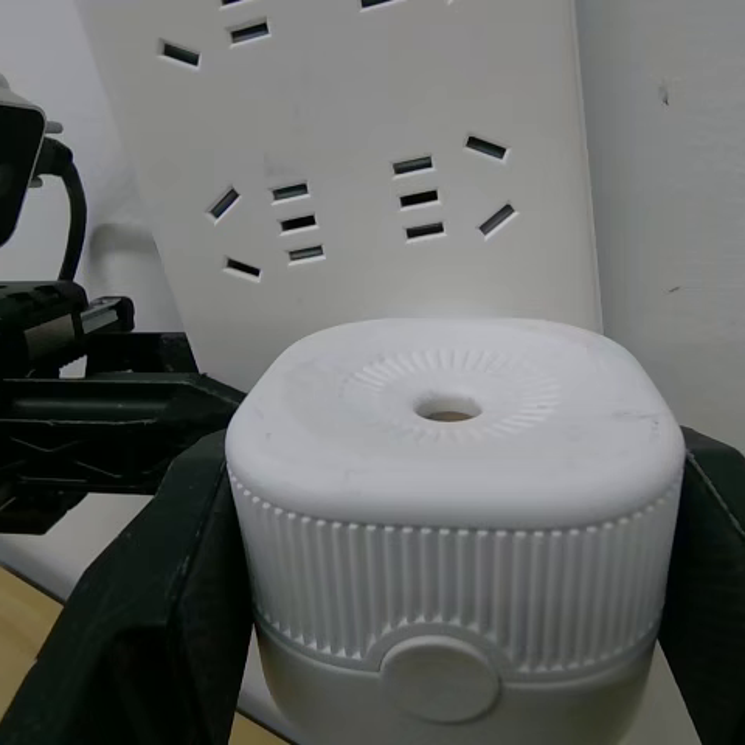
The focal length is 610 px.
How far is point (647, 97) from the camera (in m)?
0.133
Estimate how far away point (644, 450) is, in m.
0.068
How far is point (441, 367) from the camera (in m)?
0.094
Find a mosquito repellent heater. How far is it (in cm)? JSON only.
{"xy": [449, 483], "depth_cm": 6.3}
